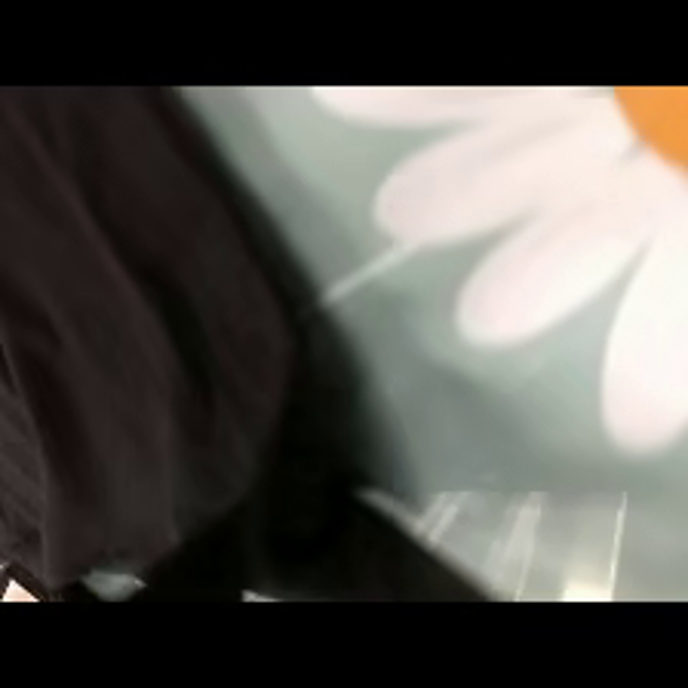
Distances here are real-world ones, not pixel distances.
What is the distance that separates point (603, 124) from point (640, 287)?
0.026 meters

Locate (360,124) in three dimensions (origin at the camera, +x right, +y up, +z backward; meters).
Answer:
(0.010, 0.043, -0.118)

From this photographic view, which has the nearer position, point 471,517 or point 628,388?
point 628,388

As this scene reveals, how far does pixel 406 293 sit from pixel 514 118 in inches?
1.65

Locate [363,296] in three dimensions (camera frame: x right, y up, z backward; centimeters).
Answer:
(1.4, 1.8, -14.7)

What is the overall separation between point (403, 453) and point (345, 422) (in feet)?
0.054

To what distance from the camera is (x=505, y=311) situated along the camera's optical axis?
4.93 inches

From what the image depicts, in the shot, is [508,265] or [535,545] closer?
[508,265]

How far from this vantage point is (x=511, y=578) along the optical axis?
179mm

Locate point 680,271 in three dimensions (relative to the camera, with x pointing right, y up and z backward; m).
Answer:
(0.055, 0.016, -0.102)

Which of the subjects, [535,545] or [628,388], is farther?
[535,545]

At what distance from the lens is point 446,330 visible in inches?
5.39

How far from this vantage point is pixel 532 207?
0.109m

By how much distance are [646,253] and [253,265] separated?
85 mm

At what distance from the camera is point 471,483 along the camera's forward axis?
164 millimetres

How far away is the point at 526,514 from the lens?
15.9cm

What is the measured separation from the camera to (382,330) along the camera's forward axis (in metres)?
0.150

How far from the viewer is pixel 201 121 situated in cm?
14.1

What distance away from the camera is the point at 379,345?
0.153 m

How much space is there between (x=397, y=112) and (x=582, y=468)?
0.077 meters
